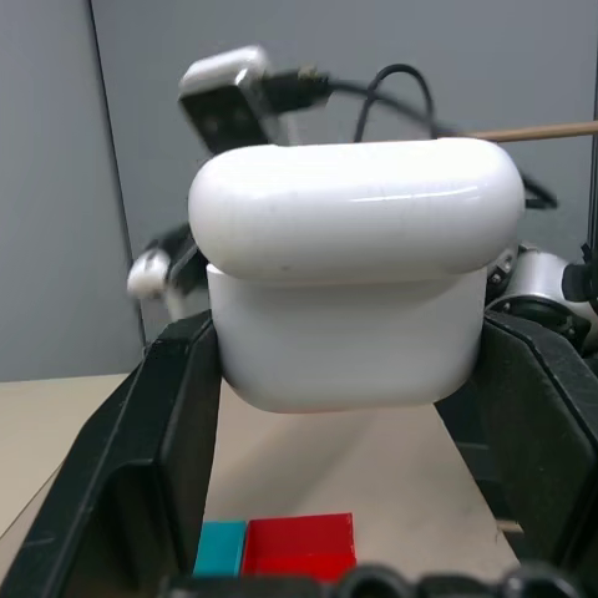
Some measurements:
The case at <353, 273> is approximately 5 centimeters in width.
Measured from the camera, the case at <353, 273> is 8 centimeters away.
